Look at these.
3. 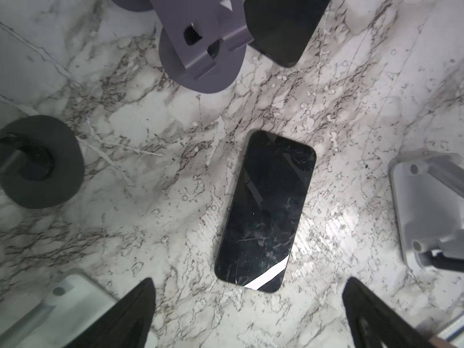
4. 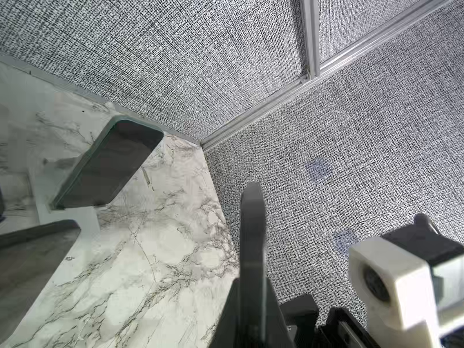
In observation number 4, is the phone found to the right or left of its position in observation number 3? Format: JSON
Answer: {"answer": "left"}
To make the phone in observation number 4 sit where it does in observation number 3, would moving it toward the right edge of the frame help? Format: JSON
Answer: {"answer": "yes"}
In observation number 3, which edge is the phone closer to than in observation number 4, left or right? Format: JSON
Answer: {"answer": "right"}
